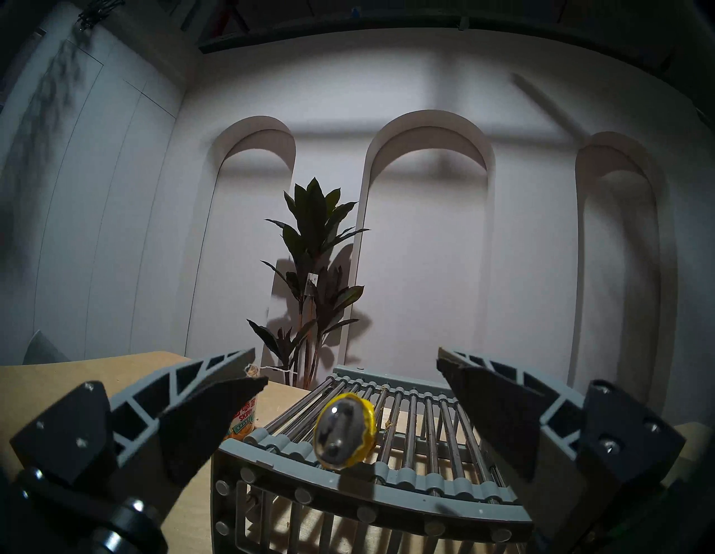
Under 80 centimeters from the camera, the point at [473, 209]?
no

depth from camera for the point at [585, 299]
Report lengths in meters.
approx. 1.50 meters

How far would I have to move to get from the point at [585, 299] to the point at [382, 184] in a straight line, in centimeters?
approx. 151 centimeters

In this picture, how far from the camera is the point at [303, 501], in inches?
approx. 5 inches

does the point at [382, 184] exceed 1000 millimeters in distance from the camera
yes

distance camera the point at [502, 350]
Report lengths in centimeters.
approx. 141 centimeters

